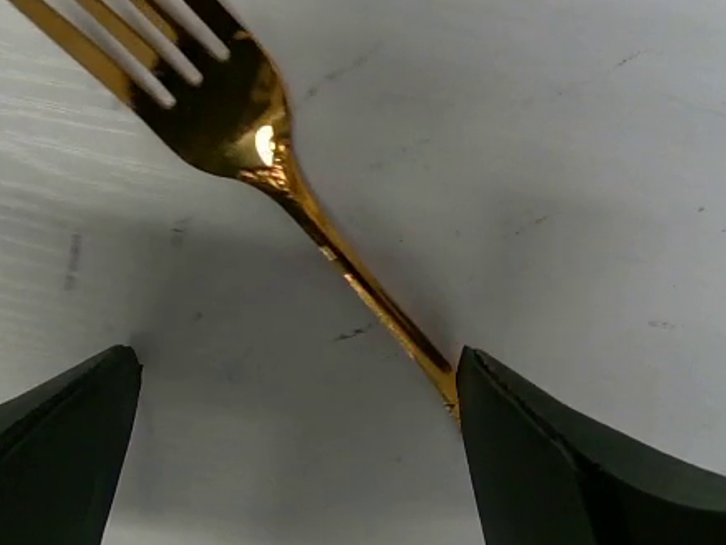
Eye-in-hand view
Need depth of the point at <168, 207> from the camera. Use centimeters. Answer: 13.4 cm
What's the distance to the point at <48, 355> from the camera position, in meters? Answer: 0.144 m
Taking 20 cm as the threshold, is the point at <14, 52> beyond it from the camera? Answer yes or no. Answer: no
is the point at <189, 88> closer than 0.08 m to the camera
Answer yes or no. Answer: no
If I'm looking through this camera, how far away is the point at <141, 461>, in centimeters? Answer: 16.0 cm
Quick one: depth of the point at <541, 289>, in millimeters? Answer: 154 mm
